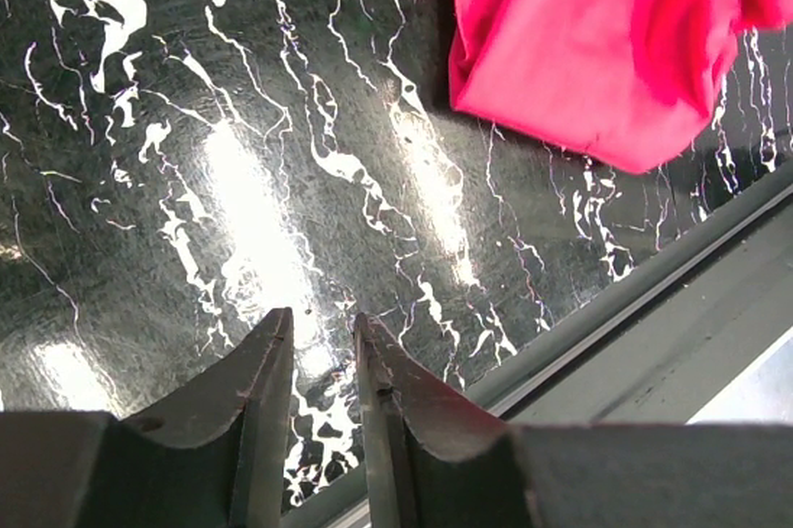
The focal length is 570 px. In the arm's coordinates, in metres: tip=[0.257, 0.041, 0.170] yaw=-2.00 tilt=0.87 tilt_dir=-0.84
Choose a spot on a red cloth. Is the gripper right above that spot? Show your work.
Red cloth: at (605, 12)
Going straight down, the gripper lands at: (196, 267)
Offset right in the image ≈ 0.257 m
Offset up in the image ≈ 0.159 m
Image right, in the arm's axes = (cos(yaw), sin(yaw)) = (cos(-2.00), sin(-2.00)) = (-0.416, -0.909)
Image up, in the arm's axes = (-sin(yaw), cos(yaw)) = (0.909, -0.416)
Move = offset right · image right + offset up · image up = 0.257 · (-0.416, -0.909) + 0.159 · (0.909, -0.416) = (0.038, -0.300) m
Target = tip + move = (0.257, 0.041) + (0.038, -0.300) = (0.295, -0.259) m
Length of the move = √(0.038² + (-0.300)²) = 0.302 m
Lined up (within 0.02 m)? 0.302 ≥ 0.02, so no
